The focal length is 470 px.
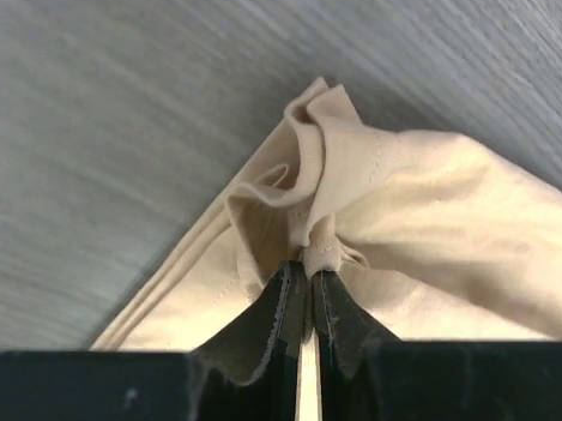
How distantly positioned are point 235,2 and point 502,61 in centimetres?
9.3

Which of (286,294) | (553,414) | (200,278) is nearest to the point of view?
(553,414)

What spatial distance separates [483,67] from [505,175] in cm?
3.8

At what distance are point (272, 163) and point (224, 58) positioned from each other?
34 mm

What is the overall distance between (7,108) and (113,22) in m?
0.04

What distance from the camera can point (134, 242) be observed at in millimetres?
154

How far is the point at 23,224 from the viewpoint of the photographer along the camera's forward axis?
0.14 m

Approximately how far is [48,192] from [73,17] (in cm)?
5.0

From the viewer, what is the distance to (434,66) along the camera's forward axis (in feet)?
0.50

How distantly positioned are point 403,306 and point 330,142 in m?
0.07

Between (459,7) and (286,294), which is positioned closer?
(286,294)

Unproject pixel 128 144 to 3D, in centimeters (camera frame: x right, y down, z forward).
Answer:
(-4.4, -1.9, 14.2)

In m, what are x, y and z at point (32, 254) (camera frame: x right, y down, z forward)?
(-0.075, 0.014, 0.149)

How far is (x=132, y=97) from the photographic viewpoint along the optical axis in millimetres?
137

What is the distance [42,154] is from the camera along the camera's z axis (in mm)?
138

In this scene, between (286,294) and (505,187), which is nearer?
(286,294)

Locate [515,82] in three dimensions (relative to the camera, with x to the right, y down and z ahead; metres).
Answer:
(0.084, -0.046, 0.162)

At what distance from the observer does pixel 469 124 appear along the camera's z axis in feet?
0.54

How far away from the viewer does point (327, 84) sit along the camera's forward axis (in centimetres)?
14.8

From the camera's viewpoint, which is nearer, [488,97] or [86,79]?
[86,79]

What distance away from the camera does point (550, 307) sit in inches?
7.59

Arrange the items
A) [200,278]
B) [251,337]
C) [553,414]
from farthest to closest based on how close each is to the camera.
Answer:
[200,278] → [251,337] → [553,414]

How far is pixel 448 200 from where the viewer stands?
0.522ft
